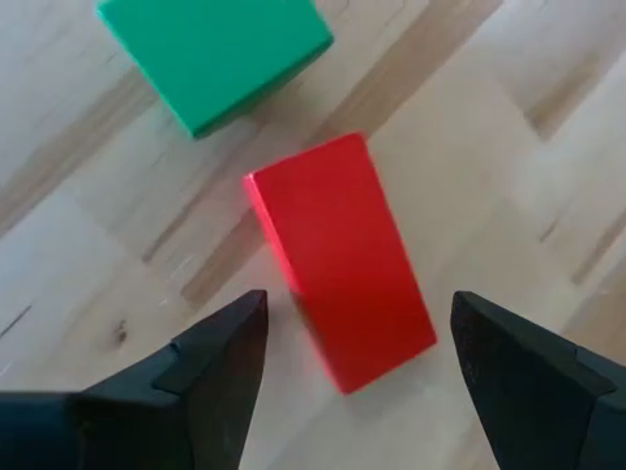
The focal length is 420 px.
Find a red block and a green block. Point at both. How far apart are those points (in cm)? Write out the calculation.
Red block: pixel (342, 277), depth ≈ 10.1 cm
Green block: pixel (215, 54), depth ≈ 8.8 cm
Gap in the image plane ≈ 5.5 cm
Depth gap = 10.1 - 8.8 = 1.3 cm
Straight-line distance = √(gap in the image plane² + depth gap²) = √(5.5² + 1.3²) = 5.7 cm
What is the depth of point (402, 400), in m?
0.13
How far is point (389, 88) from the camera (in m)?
0.12
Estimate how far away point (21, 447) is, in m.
0.04
